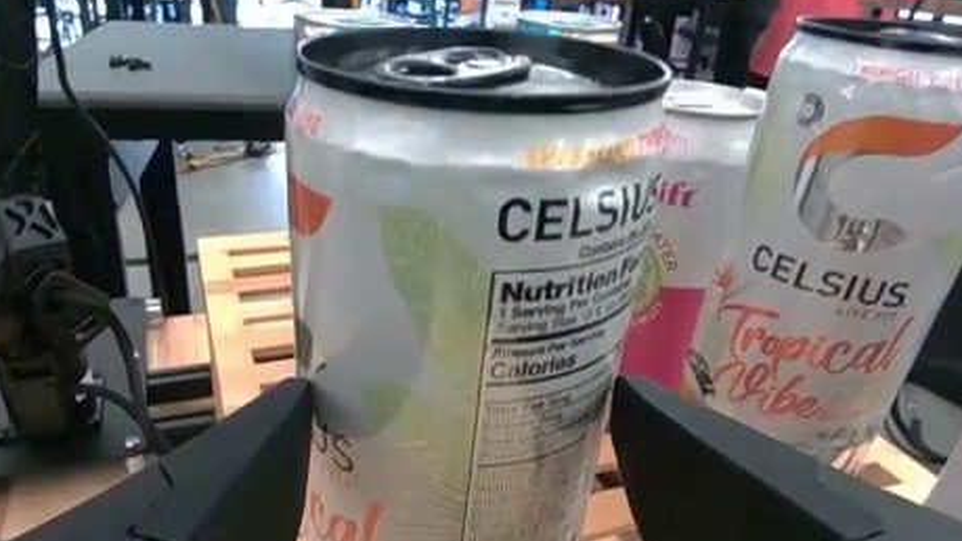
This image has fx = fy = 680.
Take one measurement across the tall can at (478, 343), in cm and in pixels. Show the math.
Physical size ≈ 4.9 cm
Endpoints: (298, 343), (619, 343)
Size in pixels = 619 - 298 = 321 px
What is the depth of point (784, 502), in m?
0.065
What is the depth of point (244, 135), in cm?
82.8
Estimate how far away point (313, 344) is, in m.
0.104
